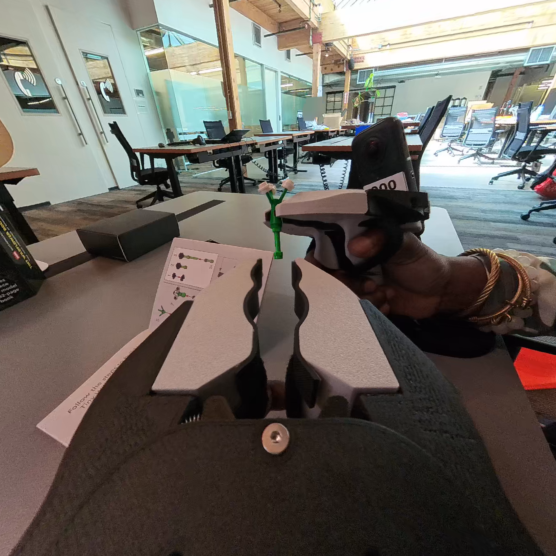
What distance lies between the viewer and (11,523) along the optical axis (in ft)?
0.414

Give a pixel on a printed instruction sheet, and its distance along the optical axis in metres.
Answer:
(192,270), 0.238 metres

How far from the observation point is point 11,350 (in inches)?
9.07

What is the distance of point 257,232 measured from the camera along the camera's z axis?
18.52 inches

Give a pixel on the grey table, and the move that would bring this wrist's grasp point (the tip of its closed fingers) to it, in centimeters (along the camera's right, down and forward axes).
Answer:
(75,316), offset (-23.5, 5.4, 12.8)

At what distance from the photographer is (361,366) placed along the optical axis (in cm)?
6.8

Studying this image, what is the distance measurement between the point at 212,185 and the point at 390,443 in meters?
4.753

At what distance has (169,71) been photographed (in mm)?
4395

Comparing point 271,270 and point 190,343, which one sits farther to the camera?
point 271,270

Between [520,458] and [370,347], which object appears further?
[520,458]

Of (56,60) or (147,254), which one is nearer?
(147,254)

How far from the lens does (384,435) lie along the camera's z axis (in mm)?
49

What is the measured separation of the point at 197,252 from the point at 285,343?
12.8cm

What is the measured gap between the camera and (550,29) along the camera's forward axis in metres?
4.403

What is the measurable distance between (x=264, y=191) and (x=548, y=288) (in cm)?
23.6

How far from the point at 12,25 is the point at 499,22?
7944mm

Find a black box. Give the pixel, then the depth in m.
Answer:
(129, 231), 0.372 m

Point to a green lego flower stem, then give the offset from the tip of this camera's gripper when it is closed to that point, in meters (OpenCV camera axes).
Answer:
(276,224), offset (0.000, -0.021, -0.011)

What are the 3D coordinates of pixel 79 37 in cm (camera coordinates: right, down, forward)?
(-298.5, -361.6, 350.7)

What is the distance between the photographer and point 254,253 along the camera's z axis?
22.2cm

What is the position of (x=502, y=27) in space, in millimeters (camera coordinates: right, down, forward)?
(4413, -4908, 4578)
